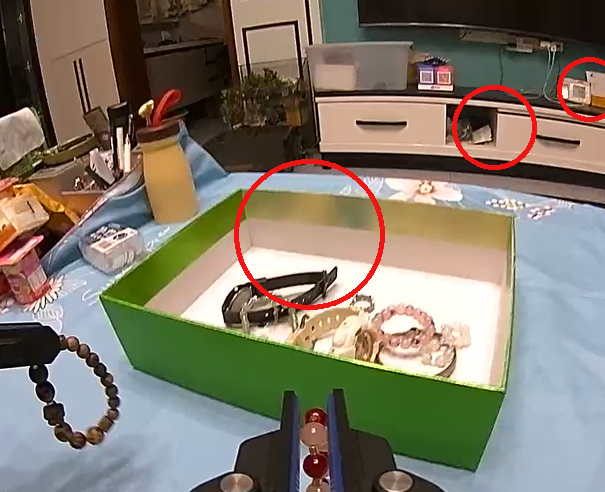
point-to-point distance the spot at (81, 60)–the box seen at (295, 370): 3.07m
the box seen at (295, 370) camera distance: 0.22m
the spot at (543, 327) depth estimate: 0.30m
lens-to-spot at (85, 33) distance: 2.32m
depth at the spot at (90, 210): 0.51m
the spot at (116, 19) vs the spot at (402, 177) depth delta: 0.39m
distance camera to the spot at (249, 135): 1.98m
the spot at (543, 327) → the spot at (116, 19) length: 2.90m
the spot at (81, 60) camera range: 2.44m
